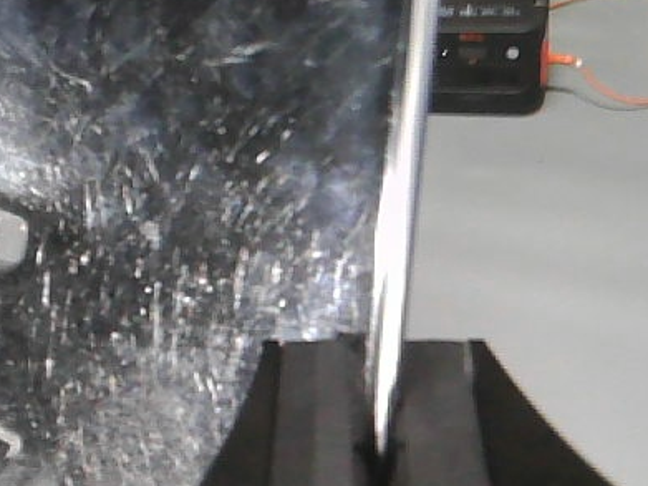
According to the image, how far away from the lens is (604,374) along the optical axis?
123.3cm

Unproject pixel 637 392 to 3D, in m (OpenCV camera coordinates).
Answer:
(0.447, 0.212, 1.179)

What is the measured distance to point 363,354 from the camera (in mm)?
123

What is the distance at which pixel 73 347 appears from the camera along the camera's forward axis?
181 millimetres

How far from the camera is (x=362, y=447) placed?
104 mm

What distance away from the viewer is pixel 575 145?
1698 mm

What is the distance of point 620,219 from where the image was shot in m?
1.524

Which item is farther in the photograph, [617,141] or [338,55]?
[617,141]

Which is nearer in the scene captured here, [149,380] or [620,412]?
[149,380]

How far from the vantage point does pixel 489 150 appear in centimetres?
178.8

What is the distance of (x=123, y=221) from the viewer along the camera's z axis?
0.180m

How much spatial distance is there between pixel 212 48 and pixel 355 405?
0.097 meters

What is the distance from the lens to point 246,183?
171mm

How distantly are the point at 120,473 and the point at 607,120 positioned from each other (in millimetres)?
1717

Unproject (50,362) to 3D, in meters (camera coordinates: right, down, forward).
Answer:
(-0.059, 0.025, 0.183)

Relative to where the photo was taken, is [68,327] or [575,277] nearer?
[68,327]

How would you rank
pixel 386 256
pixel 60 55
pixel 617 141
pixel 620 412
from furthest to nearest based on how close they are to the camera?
pixel 617 141 > pixel 620 412 > pixel 60 55 > pixel 386 256

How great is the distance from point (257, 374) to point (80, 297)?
0.078 meters

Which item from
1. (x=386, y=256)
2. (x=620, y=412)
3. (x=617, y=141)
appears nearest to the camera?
(x=386, y=256)

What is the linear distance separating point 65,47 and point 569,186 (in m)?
1.543

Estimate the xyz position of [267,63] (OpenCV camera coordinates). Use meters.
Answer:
(-0.012, -0.038, 0.173)

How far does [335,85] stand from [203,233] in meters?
0.042

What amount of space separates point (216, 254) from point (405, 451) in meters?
0.084
